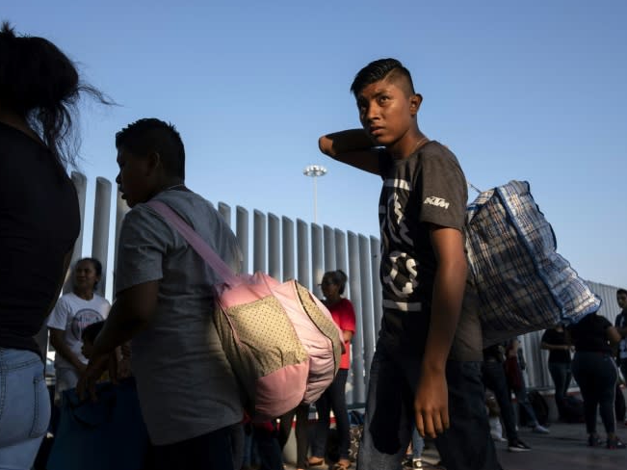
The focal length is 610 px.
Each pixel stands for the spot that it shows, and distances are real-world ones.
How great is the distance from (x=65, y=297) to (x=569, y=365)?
8108mm

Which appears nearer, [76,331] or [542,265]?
[542,265]

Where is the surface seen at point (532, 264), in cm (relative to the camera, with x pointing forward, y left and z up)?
(172, -61, -8)

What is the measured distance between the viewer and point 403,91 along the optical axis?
205cm

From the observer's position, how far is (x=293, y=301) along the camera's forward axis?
1.98 meters

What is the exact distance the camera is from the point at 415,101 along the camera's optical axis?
6.88 ft

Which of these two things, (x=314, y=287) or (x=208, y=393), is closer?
(x=208, y=393)

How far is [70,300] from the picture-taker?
5010mm

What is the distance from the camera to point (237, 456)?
124 inches

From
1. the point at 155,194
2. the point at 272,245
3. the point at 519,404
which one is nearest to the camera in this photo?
the point at 155,194

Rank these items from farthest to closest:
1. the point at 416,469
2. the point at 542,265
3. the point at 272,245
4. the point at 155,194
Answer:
the point at 272,245
the point at 416,469
the point at 155,194
the point at 542,265

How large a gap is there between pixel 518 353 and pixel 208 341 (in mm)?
9525

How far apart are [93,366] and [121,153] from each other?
0.75 m

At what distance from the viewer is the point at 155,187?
2.16 m

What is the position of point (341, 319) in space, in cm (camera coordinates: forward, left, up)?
(631, -29, -87)

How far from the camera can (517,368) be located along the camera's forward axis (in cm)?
919

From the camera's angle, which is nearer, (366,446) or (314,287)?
(366,446)

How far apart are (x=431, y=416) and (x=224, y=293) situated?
0.69m

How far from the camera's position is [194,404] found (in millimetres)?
1795

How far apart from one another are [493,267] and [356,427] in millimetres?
5653

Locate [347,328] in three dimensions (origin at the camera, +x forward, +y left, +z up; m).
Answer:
(6.27, -0.34, -0.96)

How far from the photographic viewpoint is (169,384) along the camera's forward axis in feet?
5.97

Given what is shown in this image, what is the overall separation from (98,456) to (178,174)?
1.02 metres
